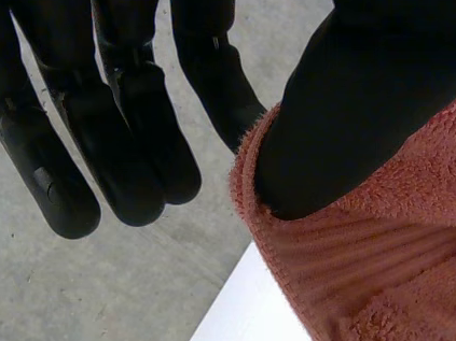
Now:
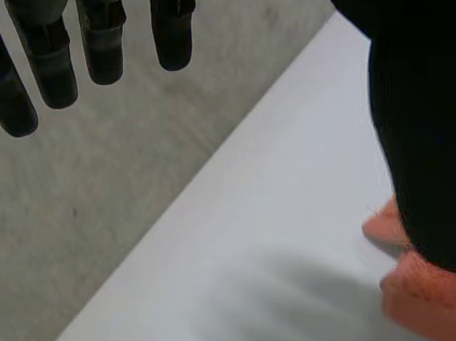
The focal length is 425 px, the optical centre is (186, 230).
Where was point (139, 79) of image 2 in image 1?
[150, 230]
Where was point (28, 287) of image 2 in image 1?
out of view
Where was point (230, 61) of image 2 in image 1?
[225, 206]
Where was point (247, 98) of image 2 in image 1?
[244, 234]
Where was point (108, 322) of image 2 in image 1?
out of view
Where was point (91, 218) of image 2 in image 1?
out of view
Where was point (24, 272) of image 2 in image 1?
out of view
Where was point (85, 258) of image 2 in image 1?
out of view
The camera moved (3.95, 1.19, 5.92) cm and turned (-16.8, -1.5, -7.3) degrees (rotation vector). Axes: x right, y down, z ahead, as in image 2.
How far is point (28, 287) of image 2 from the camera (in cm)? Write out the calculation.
Match in image 1: out of view, so can't triangulate
Depth ≈ 60.8 cm
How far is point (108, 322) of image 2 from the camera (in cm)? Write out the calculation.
Match in image 1: out of view, so can't triangulate
Depth ≈ 53.7 cm
